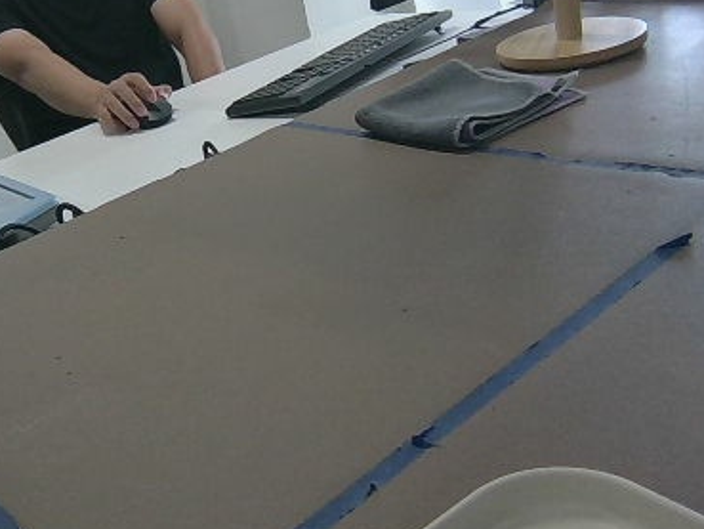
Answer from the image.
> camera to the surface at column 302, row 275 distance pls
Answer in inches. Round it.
19 inches
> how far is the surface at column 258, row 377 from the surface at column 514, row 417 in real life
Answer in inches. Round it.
5 inches
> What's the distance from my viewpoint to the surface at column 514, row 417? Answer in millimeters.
344 millimeters
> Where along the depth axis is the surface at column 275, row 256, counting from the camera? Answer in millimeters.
524 millimeters
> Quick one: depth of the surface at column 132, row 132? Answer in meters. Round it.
1.30 meters
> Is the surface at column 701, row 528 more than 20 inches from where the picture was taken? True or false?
false
